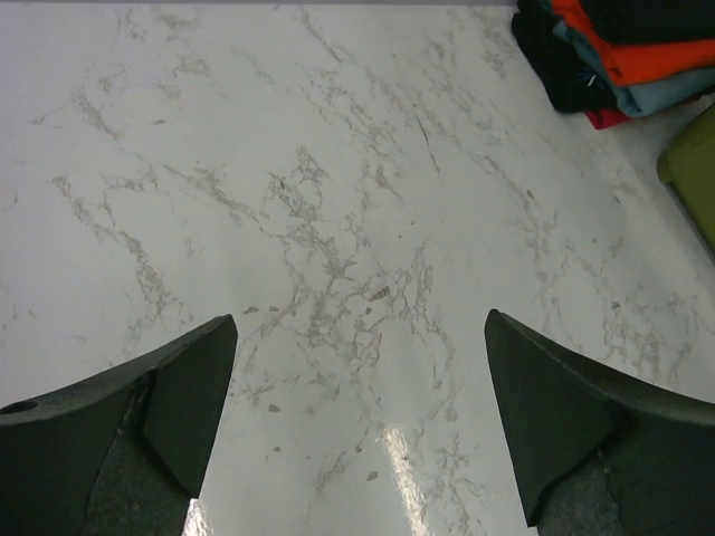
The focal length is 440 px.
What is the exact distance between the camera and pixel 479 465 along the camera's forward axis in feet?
1.326

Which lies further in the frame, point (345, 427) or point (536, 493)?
point (345, 427)

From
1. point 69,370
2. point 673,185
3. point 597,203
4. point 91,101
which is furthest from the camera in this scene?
point 673,185

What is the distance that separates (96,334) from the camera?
37.2 cm

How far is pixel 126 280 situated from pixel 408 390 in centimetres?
27.8

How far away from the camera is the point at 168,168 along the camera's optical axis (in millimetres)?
441

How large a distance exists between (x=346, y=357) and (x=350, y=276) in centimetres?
8.2

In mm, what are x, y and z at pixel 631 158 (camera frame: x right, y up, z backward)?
(371, 155, -600)

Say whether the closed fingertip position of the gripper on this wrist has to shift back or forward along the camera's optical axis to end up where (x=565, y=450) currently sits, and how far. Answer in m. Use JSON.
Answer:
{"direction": "back", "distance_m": 0.059}

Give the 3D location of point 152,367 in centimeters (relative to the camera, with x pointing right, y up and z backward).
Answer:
(-4.6, -2.1, -9.5)

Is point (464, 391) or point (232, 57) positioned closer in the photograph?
point (464, 391)

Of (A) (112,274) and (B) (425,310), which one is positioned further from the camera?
(B) (425,310)

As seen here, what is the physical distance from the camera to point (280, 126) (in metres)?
0.489

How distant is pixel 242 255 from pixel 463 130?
12.40 inches

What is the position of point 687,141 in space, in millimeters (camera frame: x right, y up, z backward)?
(413, 164, -551)

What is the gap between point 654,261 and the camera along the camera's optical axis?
541 mm

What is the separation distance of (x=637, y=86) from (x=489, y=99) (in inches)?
7.07

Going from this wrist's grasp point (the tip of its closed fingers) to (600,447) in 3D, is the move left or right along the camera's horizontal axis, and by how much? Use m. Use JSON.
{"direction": "right", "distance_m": 0.044}

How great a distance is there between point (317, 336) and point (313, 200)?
146 millimetres

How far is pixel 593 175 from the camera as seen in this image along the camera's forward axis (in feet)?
1.872

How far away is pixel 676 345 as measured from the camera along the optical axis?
50.3 cm

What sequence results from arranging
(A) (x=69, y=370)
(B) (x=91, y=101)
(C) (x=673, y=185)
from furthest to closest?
(C) (x=673, y=185) > (B) (x=91, y=101) > (A) (x=69, y=370)

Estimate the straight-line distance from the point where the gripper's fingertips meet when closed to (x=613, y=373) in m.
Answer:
0.079

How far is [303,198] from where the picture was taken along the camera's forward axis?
463mm

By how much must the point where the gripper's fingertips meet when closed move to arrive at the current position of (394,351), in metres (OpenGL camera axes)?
(0.032, -0.060, -0.276)

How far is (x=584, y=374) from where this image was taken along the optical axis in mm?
91

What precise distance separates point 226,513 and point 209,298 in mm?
180
